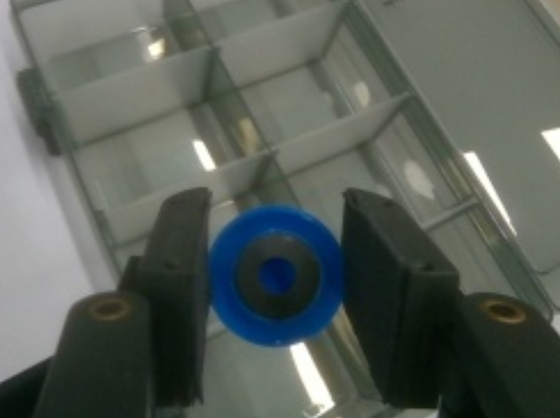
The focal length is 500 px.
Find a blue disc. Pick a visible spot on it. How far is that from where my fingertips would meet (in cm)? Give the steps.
Where the fingertips would meet: at (269, 223), depth ≈ 11.2 cm
Blue disc: at (275, 252), depth ≈ 8.8 cm
Ahead = object depth - fingertip depth = 8.8 - 11.2 = -2.4 cm
Right of the fingertips ≈ -0.1 cm
Down from the fingertips ≈ 0.4 cm
Total distance = sqrt(ahead^2 + right^2 + down^2) = sqrt((-2.4)^2 + (-0.1)^2 + 0.4^2) = 2.4 cm
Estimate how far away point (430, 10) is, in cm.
25.6
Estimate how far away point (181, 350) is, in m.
0.066
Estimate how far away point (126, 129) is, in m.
0.218
